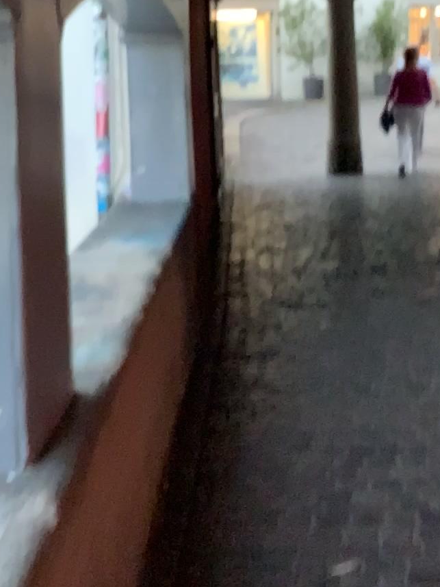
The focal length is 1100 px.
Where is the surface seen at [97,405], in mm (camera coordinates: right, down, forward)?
(-277, 248, 2540)

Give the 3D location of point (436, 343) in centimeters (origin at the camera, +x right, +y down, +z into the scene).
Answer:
(96, 22, 495)

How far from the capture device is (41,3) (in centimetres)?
210

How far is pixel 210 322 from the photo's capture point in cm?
498

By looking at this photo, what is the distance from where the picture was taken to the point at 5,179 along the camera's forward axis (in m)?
2.08

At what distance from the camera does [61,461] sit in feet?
7.17

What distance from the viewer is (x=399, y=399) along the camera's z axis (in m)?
4.24

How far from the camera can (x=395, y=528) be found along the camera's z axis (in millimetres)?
3158

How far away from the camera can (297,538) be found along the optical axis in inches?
123

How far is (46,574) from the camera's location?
1888mm

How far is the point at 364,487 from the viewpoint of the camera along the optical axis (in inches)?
136
